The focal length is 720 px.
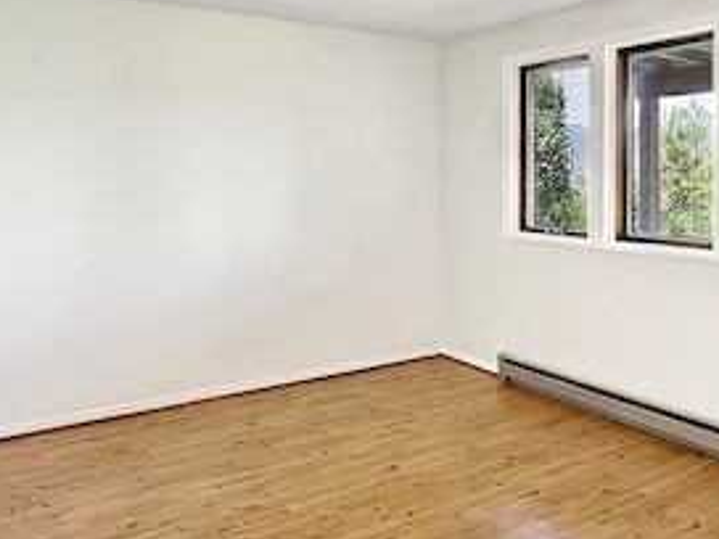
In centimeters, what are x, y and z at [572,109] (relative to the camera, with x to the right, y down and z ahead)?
(140, -105, 445)

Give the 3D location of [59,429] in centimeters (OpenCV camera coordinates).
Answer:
(-160, 85, 430)

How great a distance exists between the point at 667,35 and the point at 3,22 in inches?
139

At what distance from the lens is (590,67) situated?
406 centimetres

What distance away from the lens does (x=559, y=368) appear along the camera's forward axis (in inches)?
176

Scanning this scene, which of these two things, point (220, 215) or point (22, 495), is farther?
point (220, 215)

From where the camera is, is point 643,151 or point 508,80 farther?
point 508,80

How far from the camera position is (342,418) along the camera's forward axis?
428 centimetres

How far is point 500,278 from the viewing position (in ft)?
16.2

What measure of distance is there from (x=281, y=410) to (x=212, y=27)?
2.39 m

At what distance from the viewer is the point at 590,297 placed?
422 centimetres

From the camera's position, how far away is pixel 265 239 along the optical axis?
15.9 ft

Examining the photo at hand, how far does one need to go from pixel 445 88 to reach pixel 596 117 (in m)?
1.56

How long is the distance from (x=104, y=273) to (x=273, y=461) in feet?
5.06

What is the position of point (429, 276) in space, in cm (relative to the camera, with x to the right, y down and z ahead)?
(57, 3, 552)

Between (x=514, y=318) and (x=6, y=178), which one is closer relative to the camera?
(x=6, y=178)

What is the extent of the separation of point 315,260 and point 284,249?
0.25m

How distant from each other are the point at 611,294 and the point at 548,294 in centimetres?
54

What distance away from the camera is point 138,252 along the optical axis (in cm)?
447

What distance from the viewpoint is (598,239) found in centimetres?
412

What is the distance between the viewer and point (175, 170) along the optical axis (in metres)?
4.52
